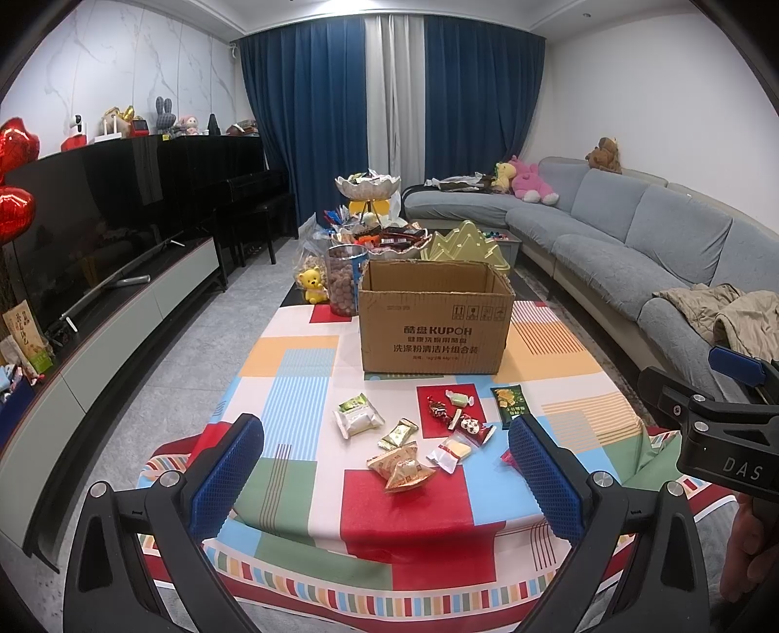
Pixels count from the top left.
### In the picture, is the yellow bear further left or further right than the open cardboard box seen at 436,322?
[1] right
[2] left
[2] left

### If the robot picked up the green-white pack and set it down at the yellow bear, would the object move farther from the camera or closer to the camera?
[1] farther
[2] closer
[1] farther

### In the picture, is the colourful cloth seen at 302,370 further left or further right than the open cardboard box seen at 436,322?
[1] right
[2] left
[2] left

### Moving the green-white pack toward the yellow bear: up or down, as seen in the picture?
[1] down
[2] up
[2] up

